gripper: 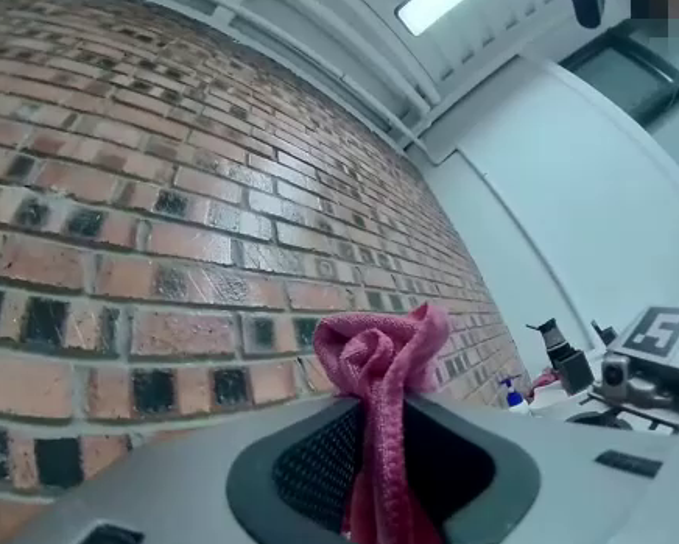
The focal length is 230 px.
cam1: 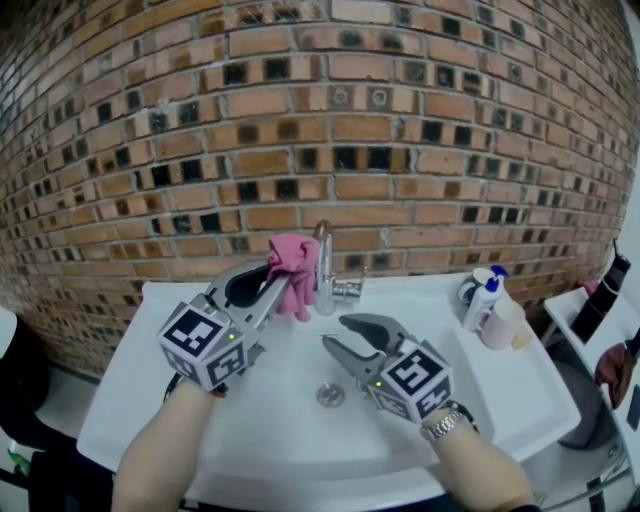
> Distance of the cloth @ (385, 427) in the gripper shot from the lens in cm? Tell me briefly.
I'd estimate 8.7 centimetres.
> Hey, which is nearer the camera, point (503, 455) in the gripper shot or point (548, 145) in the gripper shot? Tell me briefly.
Point (503, 455) in the gripper shot.
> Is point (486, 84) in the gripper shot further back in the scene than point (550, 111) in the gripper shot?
yes
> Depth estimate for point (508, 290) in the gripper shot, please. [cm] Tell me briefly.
Its depth is about 118.8 centimetres.
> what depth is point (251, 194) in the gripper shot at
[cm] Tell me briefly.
41.0 centimetres, roughly.
